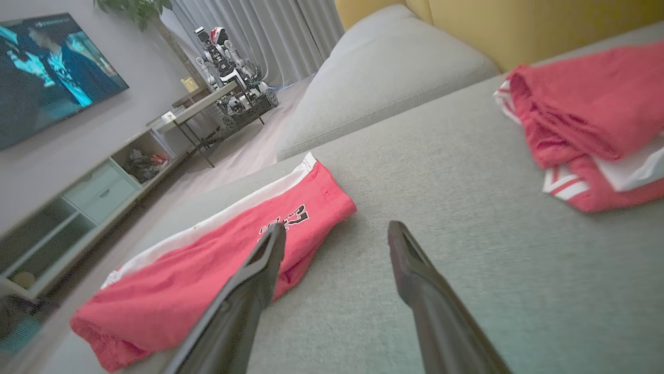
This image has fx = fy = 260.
**Question:** Which of point (449, 54) and the garment at (182, 280) is the camera farther from? Answer in JSON.
**Answer:** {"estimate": "point (449, 54)"}

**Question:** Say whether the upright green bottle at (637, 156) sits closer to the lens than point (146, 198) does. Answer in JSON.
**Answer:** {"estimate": null}

**Question:** which one closer to camera, point (205, 344) or point (469, 140)? Answer in JSON.
**Answer:** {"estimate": "point (205, 344)"}

